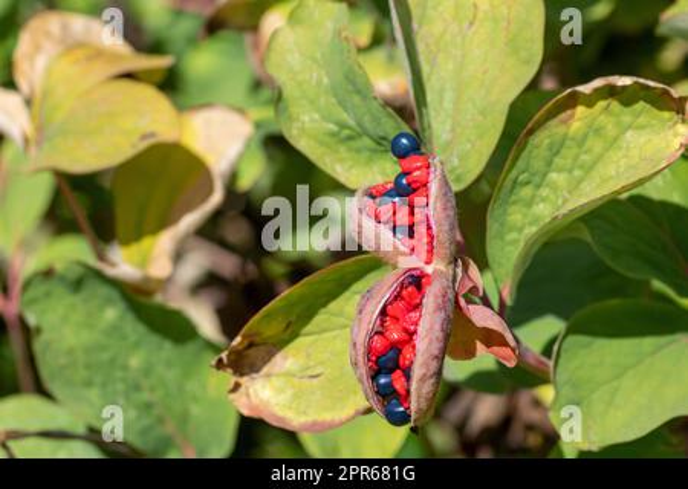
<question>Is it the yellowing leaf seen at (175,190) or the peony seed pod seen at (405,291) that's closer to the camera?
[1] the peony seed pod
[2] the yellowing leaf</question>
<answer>[1] the peony seed pod</answer>
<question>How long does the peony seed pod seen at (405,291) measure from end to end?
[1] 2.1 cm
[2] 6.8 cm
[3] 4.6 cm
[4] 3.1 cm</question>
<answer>[2] 6.8 cm</answer>
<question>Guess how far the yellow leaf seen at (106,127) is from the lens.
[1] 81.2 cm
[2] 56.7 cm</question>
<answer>[2] 56.7 cm</answer>
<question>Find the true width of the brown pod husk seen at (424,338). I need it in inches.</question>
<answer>0.8 in.</answer>
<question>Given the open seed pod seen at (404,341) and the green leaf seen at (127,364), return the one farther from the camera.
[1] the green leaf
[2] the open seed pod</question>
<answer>[1] the green leaf</answer>
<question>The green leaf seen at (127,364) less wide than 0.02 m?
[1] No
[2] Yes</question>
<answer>[1] No</answer>
